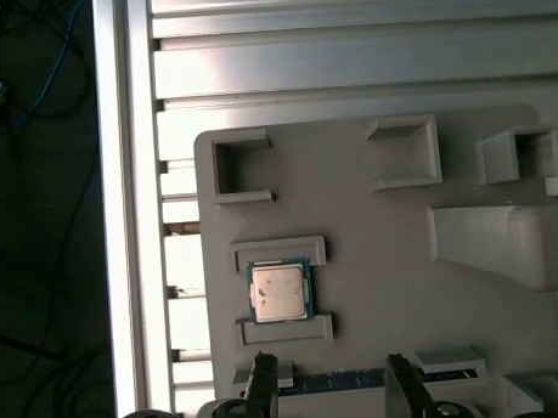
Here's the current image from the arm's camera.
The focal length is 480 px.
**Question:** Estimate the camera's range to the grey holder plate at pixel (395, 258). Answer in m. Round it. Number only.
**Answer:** 0.30

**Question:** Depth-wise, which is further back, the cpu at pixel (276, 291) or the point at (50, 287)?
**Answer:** point at (50, 287)

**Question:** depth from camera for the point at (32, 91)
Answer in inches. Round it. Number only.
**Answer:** 46

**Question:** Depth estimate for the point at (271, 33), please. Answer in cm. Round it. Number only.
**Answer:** 31

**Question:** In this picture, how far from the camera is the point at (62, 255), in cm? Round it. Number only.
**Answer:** 116

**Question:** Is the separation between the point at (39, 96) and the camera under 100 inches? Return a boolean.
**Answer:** True

